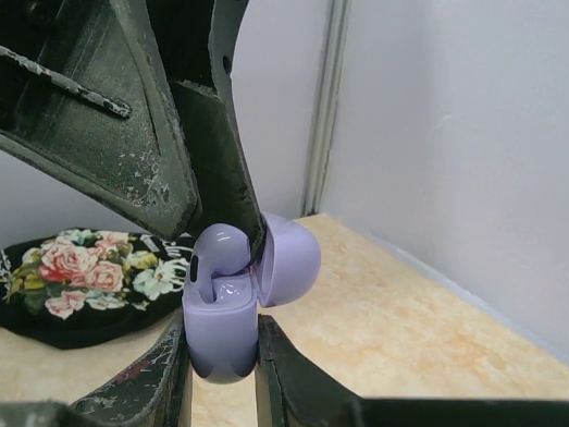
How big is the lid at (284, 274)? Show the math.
Actual size ≈ 2.4 cm
Edges: (279, 304), (295, 222)
Size in pixels = √((295 - 279)² + (304 - 222)²) = 84 px
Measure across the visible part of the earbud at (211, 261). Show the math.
Actual size ≈ 2.0 cm
Edges: (192, 284), (240, 231)
Size in pixels = √((240 - 192)² + (284 - 231)²) = 72 px
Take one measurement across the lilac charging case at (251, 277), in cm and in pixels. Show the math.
Actual size ≈ 4.8 cm
Edges: (192, 362), (292, 221)
Size in pixels = √((292 - 192)² + (362 - 221)²) = 173 px
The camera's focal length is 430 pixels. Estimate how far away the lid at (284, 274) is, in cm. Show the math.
Depth = focal length × actual size / size in pixels = 430 × 2.4 / 84 = 12.3 cm
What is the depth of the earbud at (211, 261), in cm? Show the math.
Depth = focal length × actual size / size in pixels = 430 × 2.0 / 72 = 11.9 cm
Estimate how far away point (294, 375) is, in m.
0.092
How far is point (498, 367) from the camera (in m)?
0.552
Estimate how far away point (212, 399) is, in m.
0.484
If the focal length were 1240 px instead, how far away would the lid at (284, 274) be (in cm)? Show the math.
Depth = focal length × actual size / size in pixels = 1240 × 2.4 / 84 = 35.4 cm
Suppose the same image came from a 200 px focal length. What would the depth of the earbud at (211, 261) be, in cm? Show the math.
Depth = focal length × actual size / size in pixels = 200 × 2.0 / 72 = 5.6 cm
